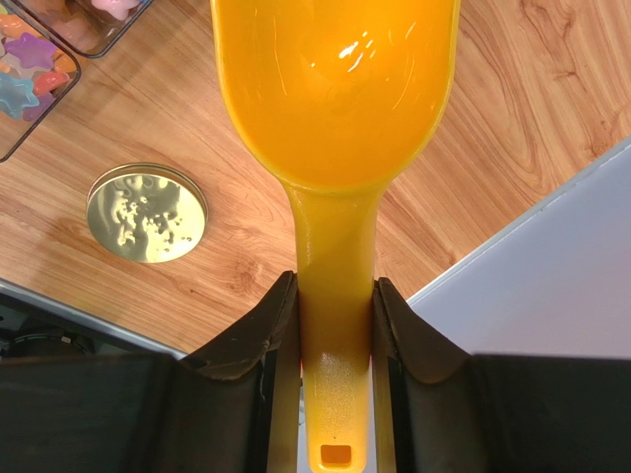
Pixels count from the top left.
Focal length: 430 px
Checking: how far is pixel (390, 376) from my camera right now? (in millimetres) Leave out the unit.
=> 79
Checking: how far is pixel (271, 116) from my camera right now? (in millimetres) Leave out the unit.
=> 98
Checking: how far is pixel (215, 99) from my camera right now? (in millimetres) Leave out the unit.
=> 289
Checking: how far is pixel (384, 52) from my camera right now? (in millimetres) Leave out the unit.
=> 93
